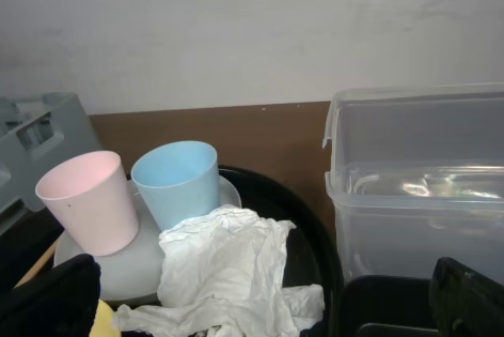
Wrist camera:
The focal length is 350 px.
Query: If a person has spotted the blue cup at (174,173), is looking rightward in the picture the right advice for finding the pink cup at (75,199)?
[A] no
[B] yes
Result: A
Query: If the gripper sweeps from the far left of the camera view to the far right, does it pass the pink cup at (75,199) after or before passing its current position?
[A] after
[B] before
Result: B
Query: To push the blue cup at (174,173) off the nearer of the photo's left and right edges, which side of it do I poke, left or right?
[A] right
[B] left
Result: A
